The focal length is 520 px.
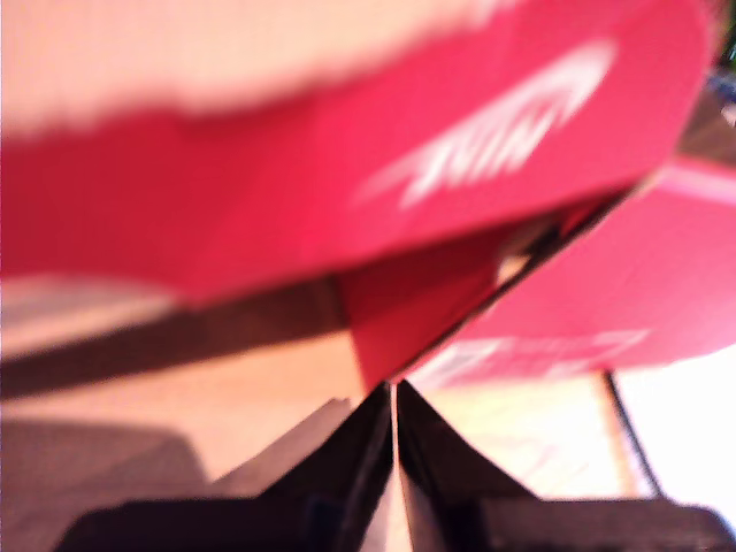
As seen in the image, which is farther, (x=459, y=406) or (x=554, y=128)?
(x=459, y=406)

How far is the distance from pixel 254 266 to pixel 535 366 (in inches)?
5.74

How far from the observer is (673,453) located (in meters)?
0.240

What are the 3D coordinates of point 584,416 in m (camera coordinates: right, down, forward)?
(0.088, 0.056, 0.226)

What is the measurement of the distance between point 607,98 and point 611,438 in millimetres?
197

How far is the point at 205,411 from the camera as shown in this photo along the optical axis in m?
0.149

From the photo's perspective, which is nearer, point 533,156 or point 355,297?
point 533,156

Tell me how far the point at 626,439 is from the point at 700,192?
16.4 cm

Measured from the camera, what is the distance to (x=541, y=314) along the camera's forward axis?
14.0 cm

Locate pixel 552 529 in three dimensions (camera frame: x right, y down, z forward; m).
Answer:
(0.017, 0.025, 0.053)

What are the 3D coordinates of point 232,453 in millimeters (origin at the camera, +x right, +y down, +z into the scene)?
(-42, 47, 146)

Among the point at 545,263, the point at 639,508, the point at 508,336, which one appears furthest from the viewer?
the point at 508,336

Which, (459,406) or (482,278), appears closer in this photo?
(482,278)

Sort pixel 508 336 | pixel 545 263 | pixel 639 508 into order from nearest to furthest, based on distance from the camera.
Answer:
1. pixel 639 508
2. pixel 545 263
3. pixel 508 336

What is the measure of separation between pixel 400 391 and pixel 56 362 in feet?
0.299

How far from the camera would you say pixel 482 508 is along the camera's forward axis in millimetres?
56

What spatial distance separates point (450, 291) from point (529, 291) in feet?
0.061

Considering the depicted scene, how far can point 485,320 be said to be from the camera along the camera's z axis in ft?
0.430

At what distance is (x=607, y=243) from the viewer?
0.109 metres

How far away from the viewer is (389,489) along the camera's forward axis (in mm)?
116

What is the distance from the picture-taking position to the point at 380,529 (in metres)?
0.106

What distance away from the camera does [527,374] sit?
0.205m

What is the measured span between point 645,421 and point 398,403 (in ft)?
0.579
